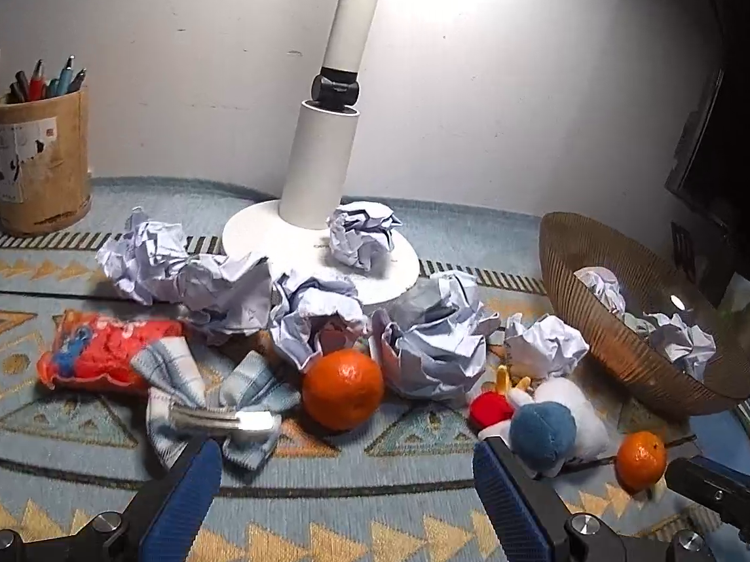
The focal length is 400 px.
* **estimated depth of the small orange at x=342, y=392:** 0.19 m
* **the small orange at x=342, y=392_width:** 0.04 m
